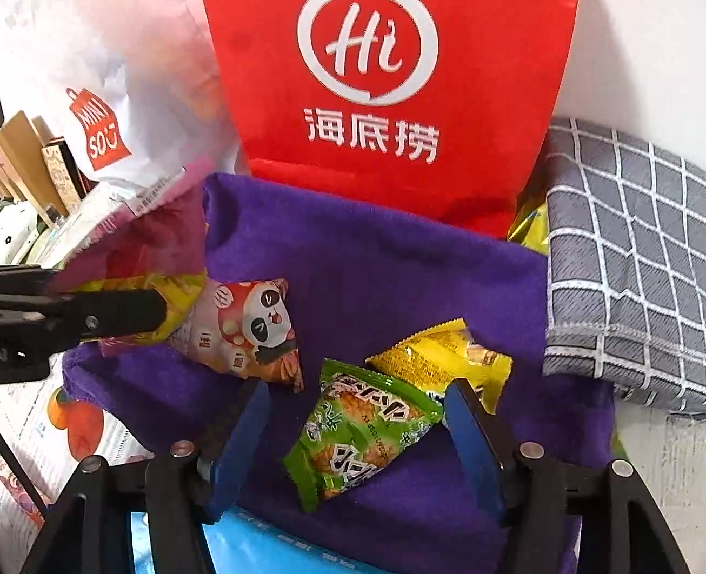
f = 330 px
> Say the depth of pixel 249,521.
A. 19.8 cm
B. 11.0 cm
B. 11.0 cm
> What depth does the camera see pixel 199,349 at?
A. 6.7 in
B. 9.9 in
A. 6.7 in
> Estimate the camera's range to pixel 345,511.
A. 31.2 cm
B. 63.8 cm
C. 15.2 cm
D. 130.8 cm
C. 15.2 cm
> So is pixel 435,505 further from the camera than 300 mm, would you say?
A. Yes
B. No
B. No
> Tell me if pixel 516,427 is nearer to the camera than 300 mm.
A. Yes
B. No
A. Yes
